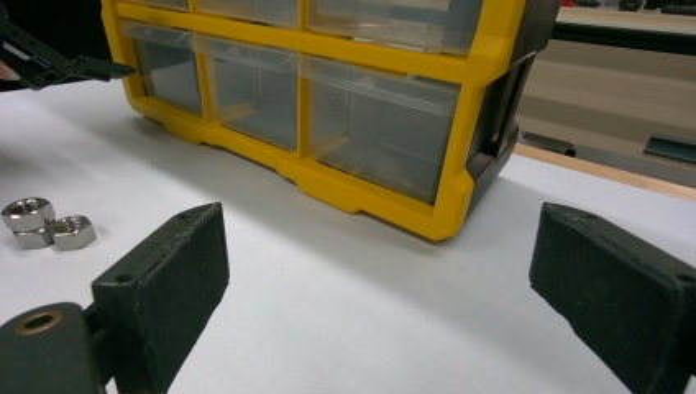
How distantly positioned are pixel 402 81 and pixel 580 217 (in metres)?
0.15

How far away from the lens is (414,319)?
0.624ft

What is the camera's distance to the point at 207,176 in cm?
30.9

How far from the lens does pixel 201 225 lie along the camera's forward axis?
81 mm

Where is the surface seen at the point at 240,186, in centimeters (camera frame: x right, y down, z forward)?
(-8.9, -1.0, 29.8)

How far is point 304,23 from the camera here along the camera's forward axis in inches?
9.48

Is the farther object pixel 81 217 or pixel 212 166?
pixel 212 166

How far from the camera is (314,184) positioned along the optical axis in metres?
0.28

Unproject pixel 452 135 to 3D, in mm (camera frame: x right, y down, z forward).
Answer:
(61, -36, 205)

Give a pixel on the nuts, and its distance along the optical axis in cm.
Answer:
(46, 219), 21.9 cm

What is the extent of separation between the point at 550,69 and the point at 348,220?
1252 mm

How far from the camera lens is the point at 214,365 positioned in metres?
0.16

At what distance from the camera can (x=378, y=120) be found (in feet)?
0.80

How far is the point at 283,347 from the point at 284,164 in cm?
15.7

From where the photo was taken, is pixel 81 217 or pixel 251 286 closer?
pixel 251 286

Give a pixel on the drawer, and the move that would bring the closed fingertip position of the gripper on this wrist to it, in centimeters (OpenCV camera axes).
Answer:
(168, 74), offset (-19.2, -13.4, 25.0)

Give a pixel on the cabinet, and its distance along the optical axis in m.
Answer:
(386,189), 0.257 m

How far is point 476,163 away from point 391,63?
8.8 centimetres

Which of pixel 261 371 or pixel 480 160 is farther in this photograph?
pixel 480 160

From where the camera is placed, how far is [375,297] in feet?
0.66
